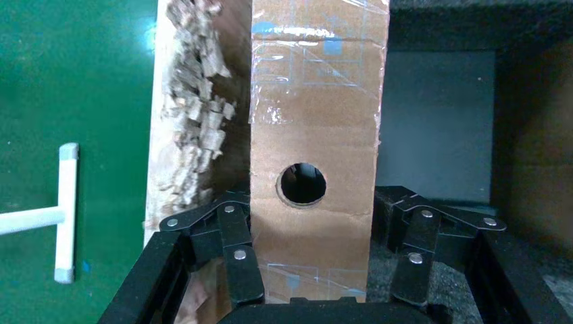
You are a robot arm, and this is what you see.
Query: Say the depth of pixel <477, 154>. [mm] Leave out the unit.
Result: 312
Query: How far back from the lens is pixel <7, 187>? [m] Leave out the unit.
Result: 0.401
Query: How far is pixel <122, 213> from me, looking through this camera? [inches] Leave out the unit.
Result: 14.8
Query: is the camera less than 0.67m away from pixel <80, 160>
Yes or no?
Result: Yes
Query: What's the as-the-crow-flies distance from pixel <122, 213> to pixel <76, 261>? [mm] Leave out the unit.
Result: 103
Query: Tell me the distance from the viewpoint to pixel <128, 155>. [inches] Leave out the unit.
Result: 14.4
